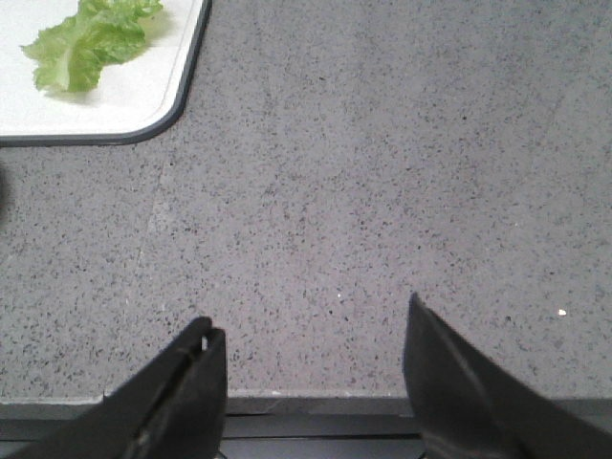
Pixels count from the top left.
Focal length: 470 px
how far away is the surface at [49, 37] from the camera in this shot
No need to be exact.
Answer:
44 cm
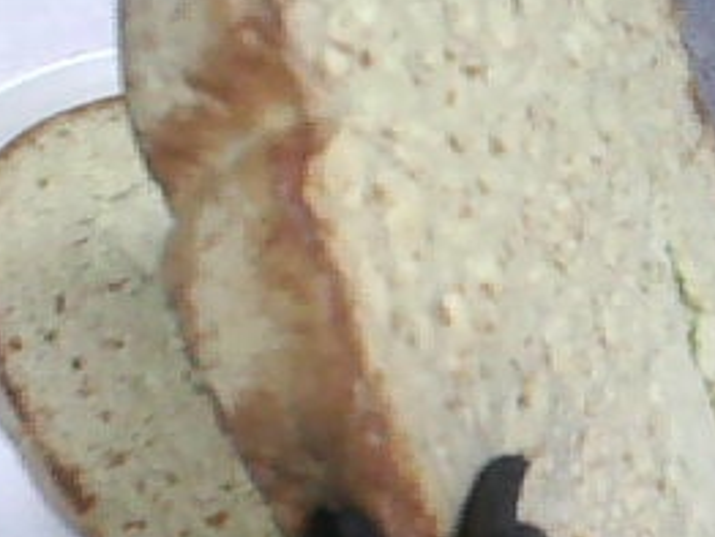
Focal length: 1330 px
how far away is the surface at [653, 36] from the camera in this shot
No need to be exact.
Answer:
18 cm
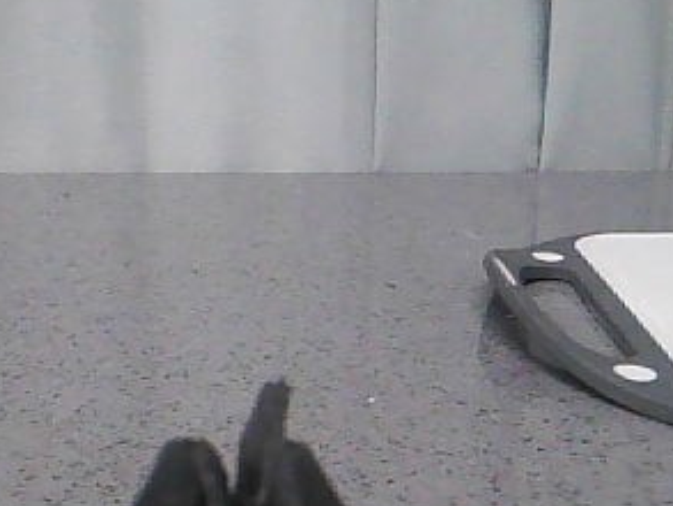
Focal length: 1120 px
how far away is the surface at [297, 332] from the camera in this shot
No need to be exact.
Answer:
49 cm
